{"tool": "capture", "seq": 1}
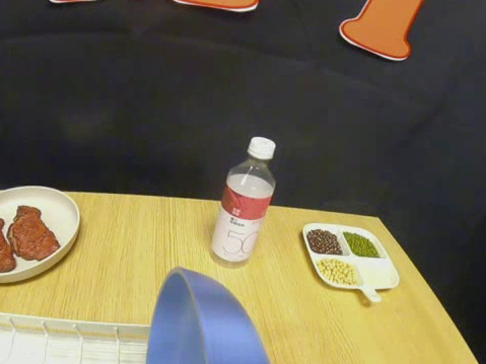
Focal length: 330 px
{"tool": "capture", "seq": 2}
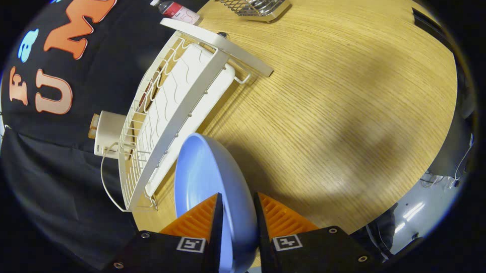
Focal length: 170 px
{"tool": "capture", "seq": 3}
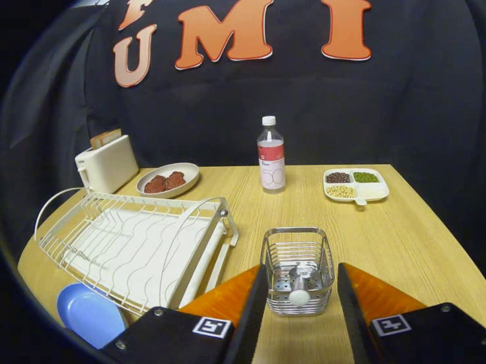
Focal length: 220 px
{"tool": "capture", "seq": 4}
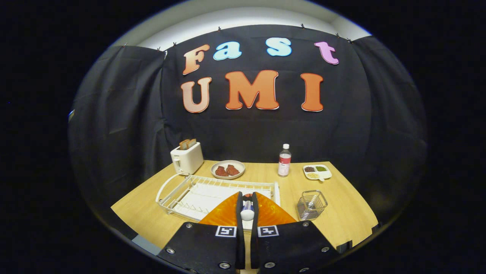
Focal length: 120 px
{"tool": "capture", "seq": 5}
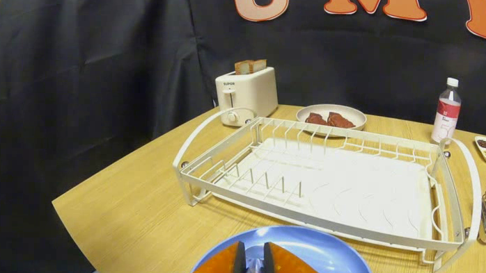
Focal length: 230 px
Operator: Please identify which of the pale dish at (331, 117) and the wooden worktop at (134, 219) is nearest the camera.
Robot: the wooden worktop
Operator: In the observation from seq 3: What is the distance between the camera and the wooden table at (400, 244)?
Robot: 10.5 in
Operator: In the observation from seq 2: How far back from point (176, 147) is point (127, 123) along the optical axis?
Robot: 3.2 in
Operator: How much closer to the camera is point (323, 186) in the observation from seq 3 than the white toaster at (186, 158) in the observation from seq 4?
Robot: 3.6 in
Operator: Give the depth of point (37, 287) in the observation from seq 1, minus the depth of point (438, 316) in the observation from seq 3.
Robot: 10.8 in
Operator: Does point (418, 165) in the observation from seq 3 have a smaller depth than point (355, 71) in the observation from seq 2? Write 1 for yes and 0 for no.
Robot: 0
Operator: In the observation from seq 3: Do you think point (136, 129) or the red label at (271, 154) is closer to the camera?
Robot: the red label at (271, 154)
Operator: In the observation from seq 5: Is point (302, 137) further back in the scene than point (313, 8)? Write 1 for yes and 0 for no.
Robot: 0
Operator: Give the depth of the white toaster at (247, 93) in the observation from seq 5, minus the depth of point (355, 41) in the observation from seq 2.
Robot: 17.8 in
